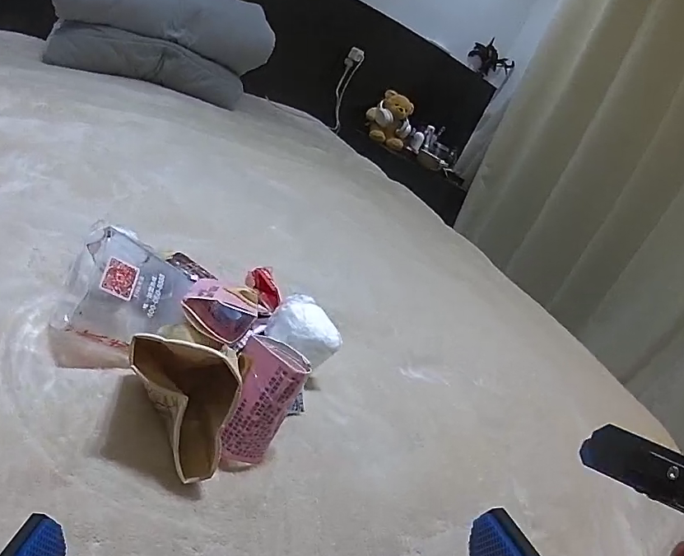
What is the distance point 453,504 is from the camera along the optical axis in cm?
32.1

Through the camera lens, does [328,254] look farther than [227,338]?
Yes

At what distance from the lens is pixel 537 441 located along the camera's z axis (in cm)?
47.3

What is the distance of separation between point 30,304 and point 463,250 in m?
0.912

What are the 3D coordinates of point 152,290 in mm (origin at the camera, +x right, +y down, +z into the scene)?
(-111, 5, 285)

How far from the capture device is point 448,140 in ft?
8.133

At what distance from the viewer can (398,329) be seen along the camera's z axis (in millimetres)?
532

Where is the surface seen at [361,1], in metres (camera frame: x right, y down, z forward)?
(0.121, -1.195, 1.959)

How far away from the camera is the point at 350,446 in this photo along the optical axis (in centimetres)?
31.8

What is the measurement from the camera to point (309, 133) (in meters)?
1.626

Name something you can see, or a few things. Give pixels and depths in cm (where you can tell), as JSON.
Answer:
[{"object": "clear wrapper", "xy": [112, 300]}, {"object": "crumpled brown paper bag", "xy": [190, 407], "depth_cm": 22.2}, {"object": "white wad", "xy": [305, 333], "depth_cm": 33.4}, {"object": "small teddy bear", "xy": [392, 119], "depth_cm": 218.3}, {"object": "pink carton", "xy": [264, 407], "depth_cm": 25.1}]

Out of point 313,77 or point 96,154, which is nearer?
point 96,154

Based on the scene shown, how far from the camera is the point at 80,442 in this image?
0.709ft

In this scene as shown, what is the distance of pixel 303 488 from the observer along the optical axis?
0.267m

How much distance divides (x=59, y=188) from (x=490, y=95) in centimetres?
243.2

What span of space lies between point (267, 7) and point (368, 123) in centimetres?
68.5

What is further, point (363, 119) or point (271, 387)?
point (363, 119)

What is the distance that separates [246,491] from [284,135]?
1.261 metres
